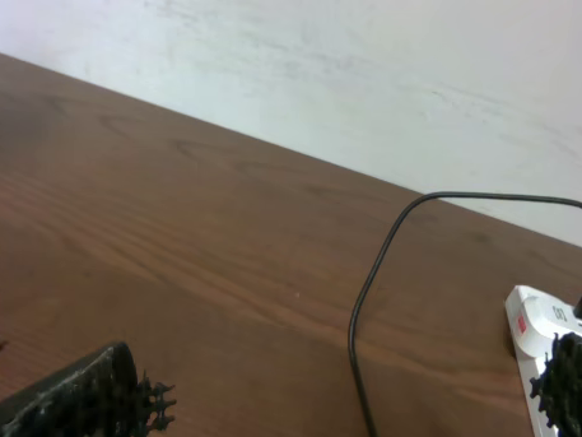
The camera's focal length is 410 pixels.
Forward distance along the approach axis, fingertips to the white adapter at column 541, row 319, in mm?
197 millimeters
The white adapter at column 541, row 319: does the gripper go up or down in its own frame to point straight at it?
down
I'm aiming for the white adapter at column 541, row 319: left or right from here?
right
